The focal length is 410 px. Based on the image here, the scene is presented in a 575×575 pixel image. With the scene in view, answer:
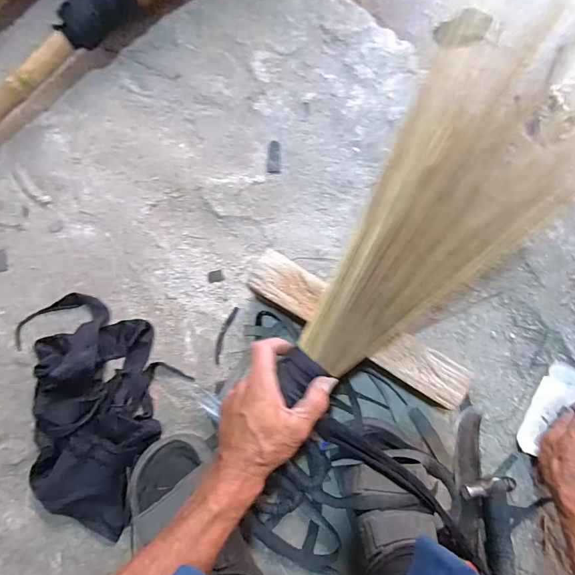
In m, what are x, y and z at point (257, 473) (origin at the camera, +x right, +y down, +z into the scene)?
(-0.027, 0.183, 0.380)

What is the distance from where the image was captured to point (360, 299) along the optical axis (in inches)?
16.44

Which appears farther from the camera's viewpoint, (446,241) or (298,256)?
(298,256)

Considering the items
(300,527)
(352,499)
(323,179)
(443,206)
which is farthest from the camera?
(323,179)

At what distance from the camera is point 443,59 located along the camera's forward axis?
3.338 ft

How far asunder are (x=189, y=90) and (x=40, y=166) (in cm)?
24.1

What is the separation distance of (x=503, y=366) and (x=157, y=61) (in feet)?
2.218

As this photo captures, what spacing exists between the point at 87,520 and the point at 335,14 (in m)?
0.790

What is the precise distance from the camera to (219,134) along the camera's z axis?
657 mm

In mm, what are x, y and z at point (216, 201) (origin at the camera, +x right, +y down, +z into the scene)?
(-96, -117, 631)

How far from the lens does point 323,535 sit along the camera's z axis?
51.2 centimetres

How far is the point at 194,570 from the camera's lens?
301mm

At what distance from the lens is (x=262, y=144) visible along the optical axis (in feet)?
2.122

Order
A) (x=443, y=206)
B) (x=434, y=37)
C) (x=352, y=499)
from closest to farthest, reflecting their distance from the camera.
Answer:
(x=443, y=206) < (x=352, y=499) < (x=434, y=37)

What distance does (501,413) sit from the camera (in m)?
0.530

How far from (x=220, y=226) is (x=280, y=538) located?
0.446 meters

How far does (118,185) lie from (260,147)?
0.693ft

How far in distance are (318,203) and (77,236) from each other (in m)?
0.344

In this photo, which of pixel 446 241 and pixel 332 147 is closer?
pixel 446 241

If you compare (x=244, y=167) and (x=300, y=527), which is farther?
(x=244, y=167)

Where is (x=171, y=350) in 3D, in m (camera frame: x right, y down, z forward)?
(-0.155, 0.093, 0.577)

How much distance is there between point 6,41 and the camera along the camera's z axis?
72.4 centimetres

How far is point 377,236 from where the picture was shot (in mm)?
425
